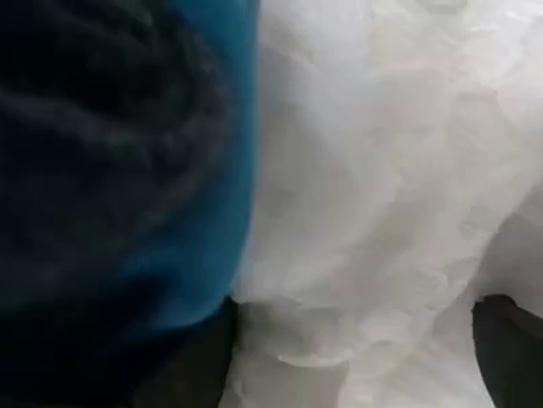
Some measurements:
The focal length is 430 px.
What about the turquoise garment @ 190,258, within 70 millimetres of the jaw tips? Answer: Yes.
